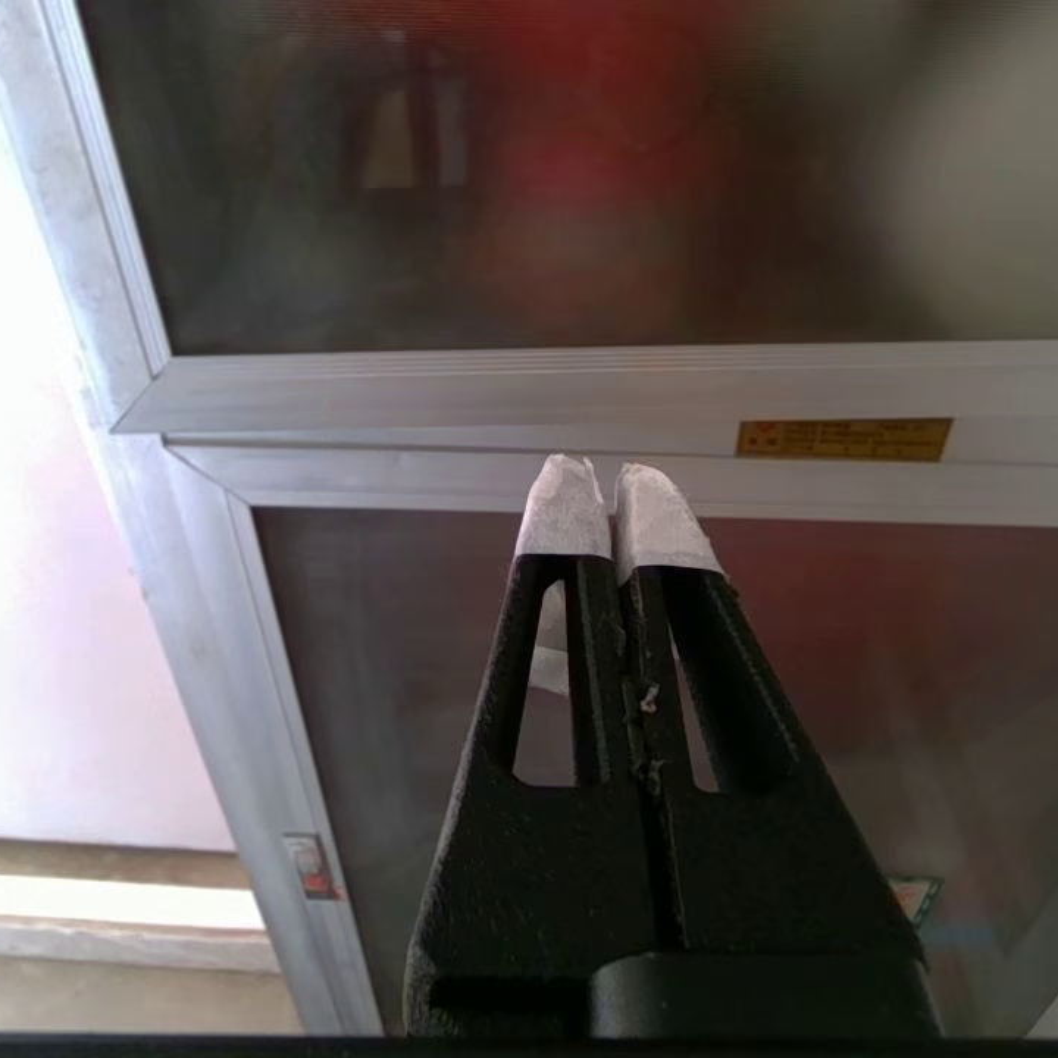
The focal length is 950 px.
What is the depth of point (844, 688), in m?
0.494
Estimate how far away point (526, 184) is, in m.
0.342
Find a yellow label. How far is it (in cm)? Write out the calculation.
Pixel: (811, 438)
Edges: (738, 442), (946, 439)
Apparent size = √((946 - 738)² + (442 - 439)²) = 208 px
Physical size ≈ 8.4 cm
Distance from the camera = focal length · physical size / apparent size = 950 · 8.4 / 208 = 38.4 cm
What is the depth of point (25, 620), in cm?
83.1
